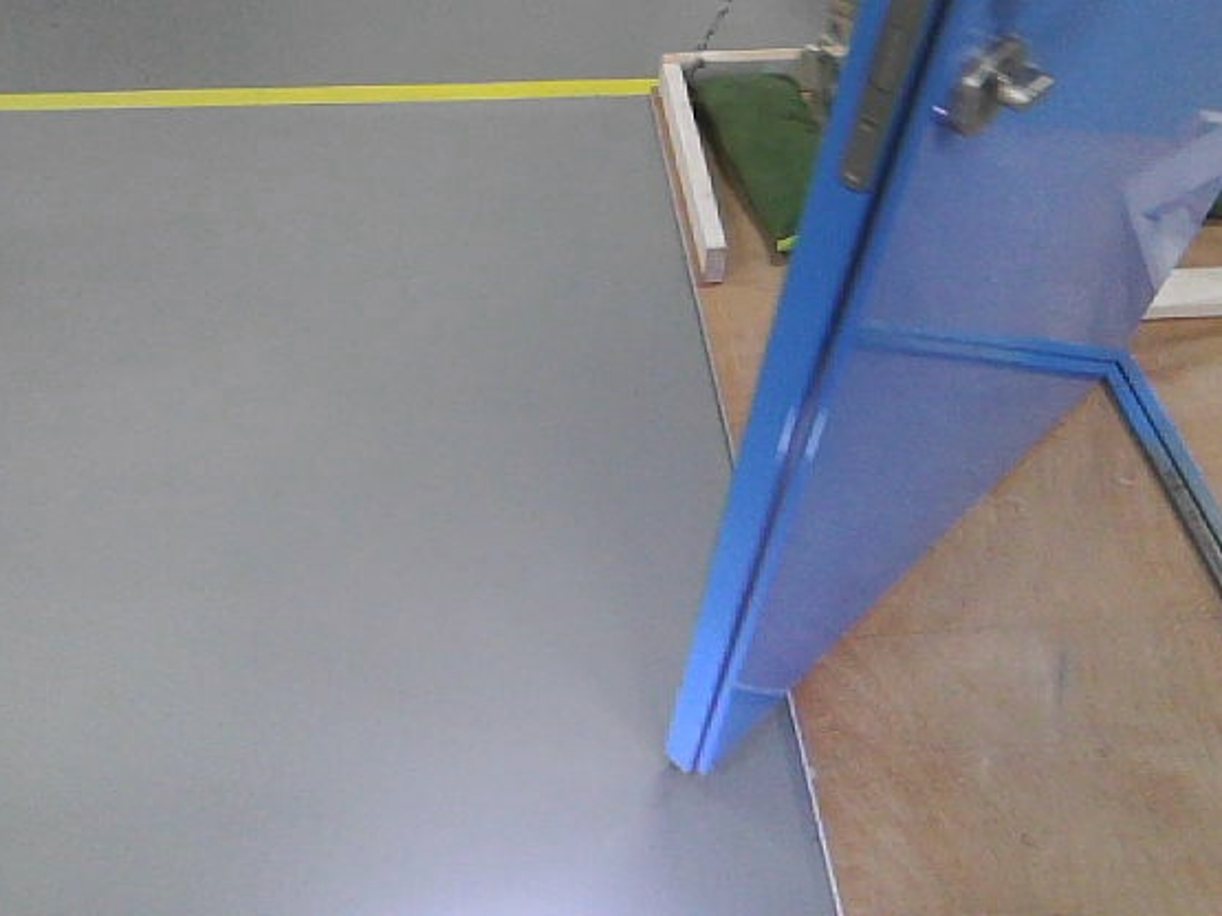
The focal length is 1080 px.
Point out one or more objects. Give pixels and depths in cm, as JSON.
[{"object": "white wooden base rail", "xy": [1187, 291], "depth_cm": 170.6}]
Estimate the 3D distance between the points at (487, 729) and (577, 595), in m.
0.215
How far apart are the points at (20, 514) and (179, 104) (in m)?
0.958
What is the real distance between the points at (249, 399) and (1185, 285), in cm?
147.9
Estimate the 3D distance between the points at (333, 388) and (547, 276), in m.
0.408
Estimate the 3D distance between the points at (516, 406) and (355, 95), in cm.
85.7
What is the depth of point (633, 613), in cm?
141.8
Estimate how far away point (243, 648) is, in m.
1.394
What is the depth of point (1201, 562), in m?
1.400
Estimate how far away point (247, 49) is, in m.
2.234
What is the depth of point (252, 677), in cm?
137.7
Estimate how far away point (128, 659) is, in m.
1.394
